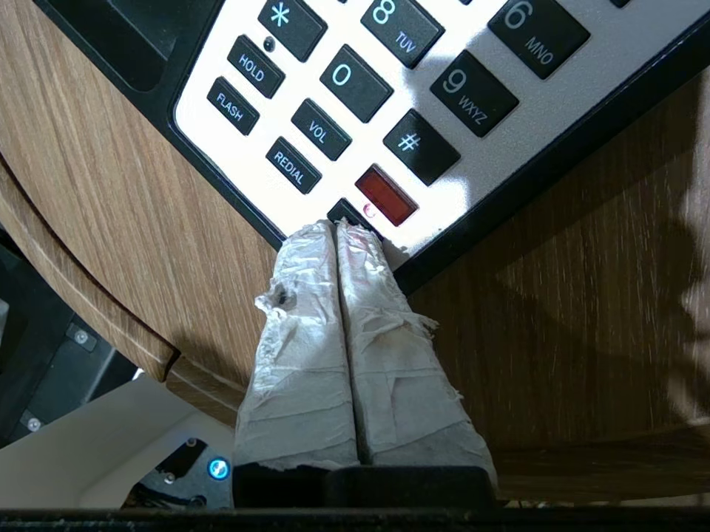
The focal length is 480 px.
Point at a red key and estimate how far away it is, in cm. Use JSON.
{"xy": [385, 196], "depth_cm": 11.5}
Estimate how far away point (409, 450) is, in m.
0.071
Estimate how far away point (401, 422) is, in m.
0.075
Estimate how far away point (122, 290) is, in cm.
20.9
